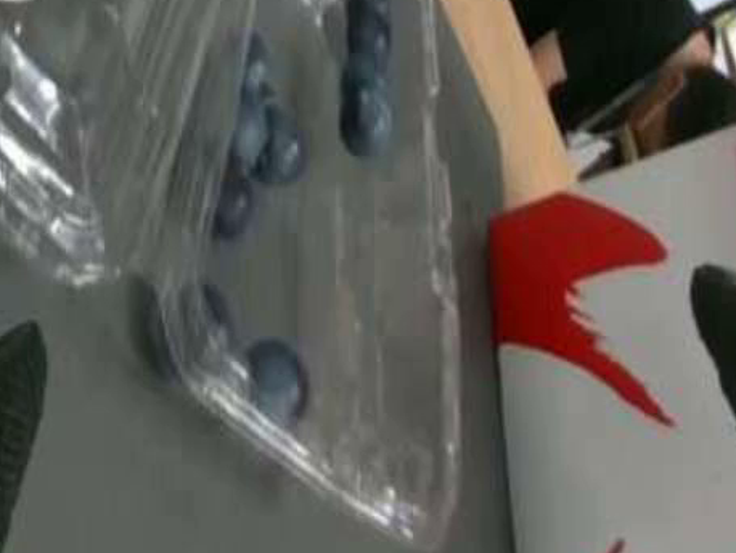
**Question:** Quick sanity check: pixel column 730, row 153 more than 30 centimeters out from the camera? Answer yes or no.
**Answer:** Yes

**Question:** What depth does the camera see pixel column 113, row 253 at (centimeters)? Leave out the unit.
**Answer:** 17.8

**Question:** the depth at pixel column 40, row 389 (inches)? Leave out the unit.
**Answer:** 4.5

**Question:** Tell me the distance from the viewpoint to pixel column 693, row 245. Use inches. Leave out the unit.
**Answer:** 16.0

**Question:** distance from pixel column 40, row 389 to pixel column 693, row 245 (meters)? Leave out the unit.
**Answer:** 0.361

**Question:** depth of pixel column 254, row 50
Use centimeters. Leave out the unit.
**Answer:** 25.7

